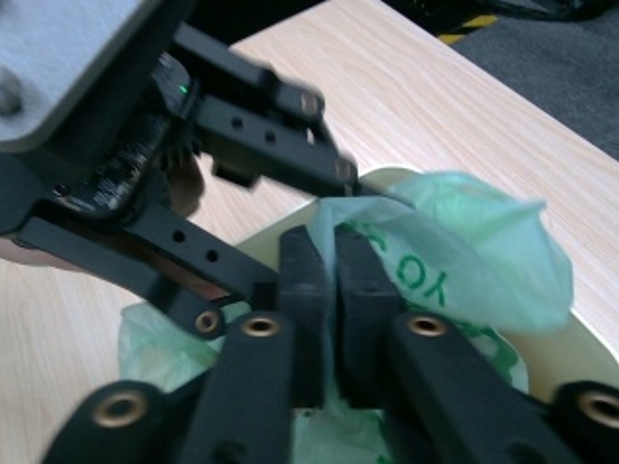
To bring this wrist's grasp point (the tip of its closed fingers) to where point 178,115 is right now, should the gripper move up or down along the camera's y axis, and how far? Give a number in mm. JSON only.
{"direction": "up", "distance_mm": 40}

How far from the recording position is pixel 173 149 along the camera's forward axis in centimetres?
12.7

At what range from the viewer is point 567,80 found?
1.328m

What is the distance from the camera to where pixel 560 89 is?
1312 mm

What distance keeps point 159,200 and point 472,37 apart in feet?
5.294

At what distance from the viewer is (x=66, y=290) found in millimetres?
367

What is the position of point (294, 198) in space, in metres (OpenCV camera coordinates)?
(-0.014, -0.032, 0.401)

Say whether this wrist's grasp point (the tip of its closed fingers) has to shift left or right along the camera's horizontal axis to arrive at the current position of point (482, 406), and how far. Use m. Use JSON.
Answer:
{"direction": "right", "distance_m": 0.020}

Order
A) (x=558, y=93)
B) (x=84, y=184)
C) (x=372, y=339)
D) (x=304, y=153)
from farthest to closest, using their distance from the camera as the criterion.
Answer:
(x=558, y=93) > (x=304, y=153) > (x=84, y=184) > (x=372, y=339)

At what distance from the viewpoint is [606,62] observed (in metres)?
1.352

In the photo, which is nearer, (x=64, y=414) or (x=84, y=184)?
(x=84, y=184)

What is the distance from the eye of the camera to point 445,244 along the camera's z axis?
4.48 inches

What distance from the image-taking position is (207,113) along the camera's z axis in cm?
12.1

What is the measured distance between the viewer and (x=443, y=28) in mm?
1499

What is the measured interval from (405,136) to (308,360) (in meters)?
0.390

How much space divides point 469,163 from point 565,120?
1.048 m

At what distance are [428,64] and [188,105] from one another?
0.436m

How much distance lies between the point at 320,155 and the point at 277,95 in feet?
0.078

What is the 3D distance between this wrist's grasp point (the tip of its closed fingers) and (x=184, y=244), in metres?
0.039

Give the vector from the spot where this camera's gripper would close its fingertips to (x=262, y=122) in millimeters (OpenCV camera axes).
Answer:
(-16, -39, 12)

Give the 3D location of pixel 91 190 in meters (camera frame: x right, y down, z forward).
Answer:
(-0.058, -0.011, 0.108)

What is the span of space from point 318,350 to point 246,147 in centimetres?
7.0

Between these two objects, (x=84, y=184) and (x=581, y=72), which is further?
(x=581, y=72)

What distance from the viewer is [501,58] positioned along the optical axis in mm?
1403

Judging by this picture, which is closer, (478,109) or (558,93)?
(478,109)

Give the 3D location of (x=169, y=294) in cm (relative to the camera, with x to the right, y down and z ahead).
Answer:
(-4.0, 1.8, 11.7)

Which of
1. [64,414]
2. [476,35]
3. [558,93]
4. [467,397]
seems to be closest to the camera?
[467,397]
